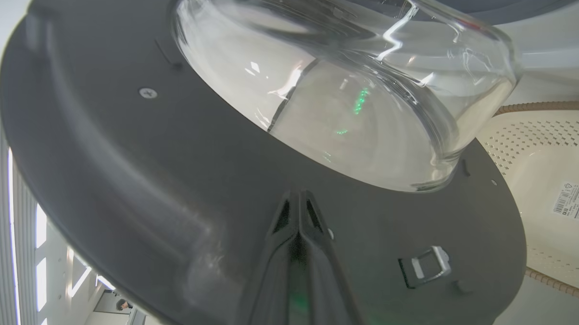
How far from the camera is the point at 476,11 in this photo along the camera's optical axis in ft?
0.91

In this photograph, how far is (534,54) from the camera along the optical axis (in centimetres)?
29.5

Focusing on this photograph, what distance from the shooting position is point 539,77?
0.32m

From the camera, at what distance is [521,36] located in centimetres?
28.2

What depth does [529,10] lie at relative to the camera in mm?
245

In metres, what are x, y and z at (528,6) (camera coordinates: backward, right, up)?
(-0.245, 0.256, 0.169)

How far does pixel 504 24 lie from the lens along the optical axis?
0.903 feet

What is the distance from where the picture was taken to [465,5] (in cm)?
27.7

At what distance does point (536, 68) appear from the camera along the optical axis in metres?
0.30

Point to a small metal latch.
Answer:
(428,264)

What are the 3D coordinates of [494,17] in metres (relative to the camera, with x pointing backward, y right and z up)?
(-0.275, 0.240, 0.171)
